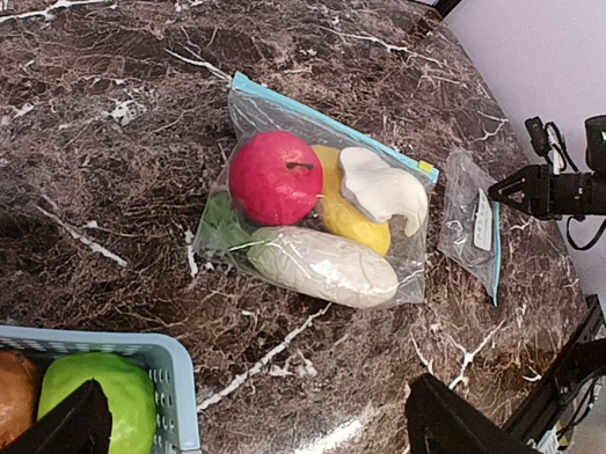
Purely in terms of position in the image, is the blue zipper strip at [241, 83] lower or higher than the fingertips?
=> The blue zipper strip at [241, 83] is higher in the image.
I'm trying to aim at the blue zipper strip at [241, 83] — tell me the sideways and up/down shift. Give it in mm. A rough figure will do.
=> The move is 13 mm to the left and 34 mm up.
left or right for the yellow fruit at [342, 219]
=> I'd say right.
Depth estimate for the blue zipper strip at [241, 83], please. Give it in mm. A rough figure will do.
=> Approximately 358 mm.
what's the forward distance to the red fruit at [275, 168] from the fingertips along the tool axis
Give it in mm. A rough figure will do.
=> The red fruit at [275, 168] is 219 mm ahead.
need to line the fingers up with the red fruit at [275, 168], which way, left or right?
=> right
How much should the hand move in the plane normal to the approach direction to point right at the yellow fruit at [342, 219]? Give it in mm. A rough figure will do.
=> Aligning the claw with the yellow fruit at [342, 219] in the gripper's frame takes 73 mm to the right and 66 mm down.
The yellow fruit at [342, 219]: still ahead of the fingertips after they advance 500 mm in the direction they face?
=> no
